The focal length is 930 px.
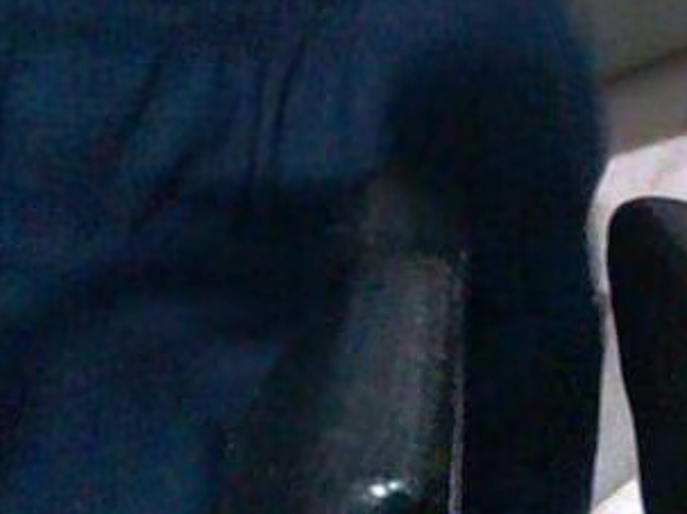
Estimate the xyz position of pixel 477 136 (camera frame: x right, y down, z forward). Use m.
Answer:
(0.014, -0.012, 0.094)

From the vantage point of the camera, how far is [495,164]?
93 millimetres

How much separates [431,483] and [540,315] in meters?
0.041

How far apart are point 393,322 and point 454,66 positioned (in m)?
0.037

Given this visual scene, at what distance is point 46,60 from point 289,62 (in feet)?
0.087

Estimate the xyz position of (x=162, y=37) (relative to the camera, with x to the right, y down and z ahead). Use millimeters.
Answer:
(-20, -25, 105)

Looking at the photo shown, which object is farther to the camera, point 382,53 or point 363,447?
point 382,53

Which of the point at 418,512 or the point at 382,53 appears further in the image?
the point at 382,53

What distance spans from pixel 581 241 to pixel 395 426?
43 millimetres

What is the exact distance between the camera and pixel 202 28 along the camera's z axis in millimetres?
105

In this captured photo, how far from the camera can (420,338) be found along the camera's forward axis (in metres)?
0.067

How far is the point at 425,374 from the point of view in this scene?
0.065 metres

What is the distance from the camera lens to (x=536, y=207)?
9.5 cm

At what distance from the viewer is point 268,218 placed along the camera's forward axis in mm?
110

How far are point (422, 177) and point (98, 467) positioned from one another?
0.155 ft

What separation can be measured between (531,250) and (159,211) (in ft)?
0.147

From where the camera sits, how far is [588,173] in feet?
0.314

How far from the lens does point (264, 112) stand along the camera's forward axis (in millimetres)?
107

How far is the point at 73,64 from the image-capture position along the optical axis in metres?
0.106

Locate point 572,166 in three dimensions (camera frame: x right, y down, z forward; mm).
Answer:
(24, -9, 95)
